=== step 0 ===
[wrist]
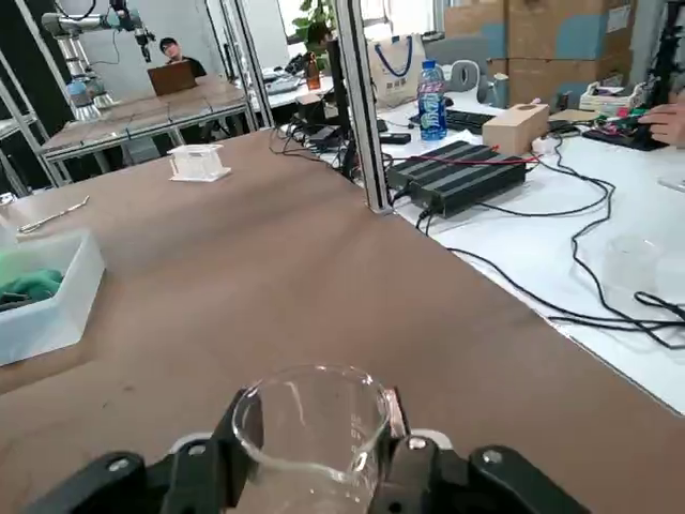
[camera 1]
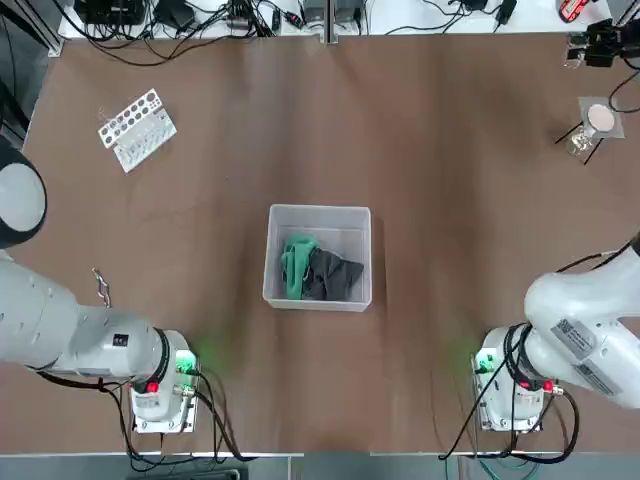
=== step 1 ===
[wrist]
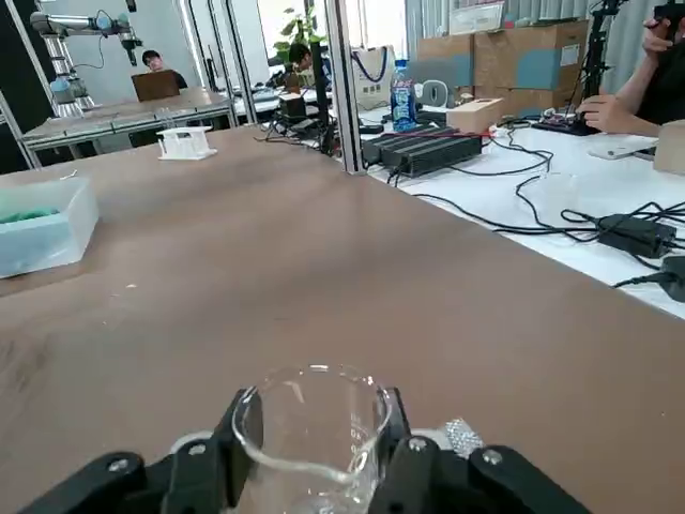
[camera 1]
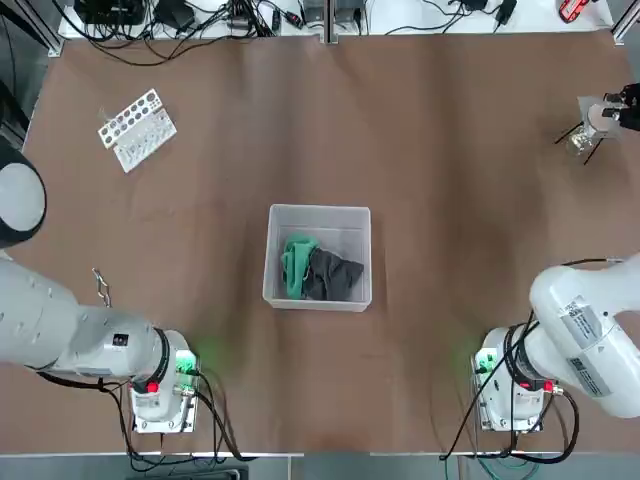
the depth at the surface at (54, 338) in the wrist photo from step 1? Approx. 570 millimeters
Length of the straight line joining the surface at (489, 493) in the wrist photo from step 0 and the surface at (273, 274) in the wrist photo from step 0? Approx. 738 millimeters
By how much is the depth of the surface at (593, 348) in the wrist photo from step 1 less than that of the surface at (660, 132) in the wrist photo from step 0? 538 millimeters
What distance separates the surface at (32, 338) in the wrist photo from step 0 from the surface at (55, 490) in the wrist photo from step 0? Approx. 767 millimeters
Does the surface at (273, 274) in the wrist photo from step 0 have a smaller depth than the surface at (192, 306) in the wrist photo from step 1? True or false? False
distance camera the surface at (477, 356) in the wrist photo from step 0 Approx. 539 millimeters
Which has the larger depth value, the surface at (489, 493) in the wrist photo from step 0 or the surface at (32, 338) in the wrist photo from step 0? The surface at (32, 338) in the wrist photo from step 0
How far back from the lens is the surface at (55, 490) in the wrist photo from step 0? Approx. 91 millimeters
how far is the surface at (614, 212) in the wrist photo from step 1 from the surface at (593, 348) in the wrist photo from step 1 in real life Approx. 397 millimeters
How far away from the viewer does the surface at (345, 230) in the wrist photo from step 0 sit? Approx. 912 millimeters
